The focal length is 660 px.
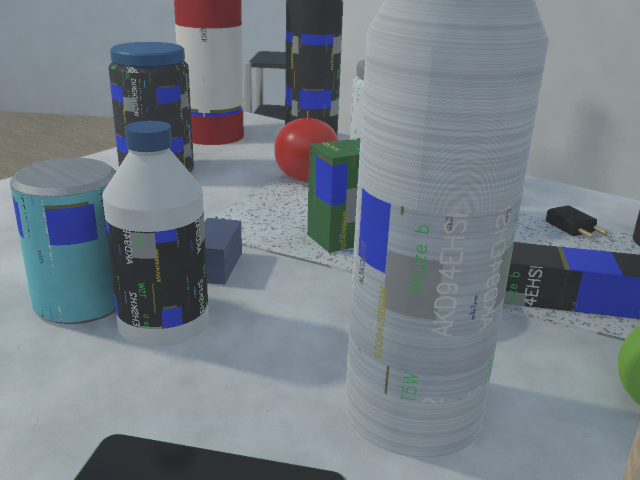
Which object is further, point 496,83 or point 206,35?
point 206,35

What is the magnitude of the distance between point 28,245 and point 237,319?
161mm

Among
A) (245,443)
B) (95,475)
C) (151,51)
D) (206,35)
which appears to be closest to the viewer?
(95,475)

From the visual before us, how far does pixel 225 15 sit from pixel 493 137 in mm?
628

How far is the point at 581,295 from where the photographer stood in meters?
0.529

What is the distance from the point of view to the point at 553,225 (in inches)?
27.19

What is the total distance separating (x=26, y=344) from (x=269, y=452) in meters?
0.209

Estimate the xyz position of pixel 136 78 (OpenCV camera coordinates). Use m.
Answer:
(-0.199, -0.175, 0.717)

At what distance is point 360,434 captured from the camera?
1.321 feet

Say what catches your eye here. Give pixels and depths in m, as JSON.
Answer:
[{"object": "block", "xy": [222, 248], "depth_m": 0.552}, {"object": "can", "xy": [65, 238], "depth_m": 0.468}]

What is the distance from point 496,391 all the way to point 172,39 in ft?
12.556

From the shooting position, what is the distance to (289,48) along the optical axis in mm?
886

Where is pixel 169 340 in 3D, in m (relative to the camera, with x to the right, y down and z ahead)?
(-0.109, 0.073, 0.479)

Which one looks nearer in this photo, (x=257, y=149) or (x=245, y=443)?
(x=245, y=443)

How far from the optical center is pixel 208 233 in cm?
57.8

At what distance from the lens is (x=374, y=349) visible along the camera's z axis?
370mm

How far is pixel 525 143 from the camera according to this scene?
323 millimetres

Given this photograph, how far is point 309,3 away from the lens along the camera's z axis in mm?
846
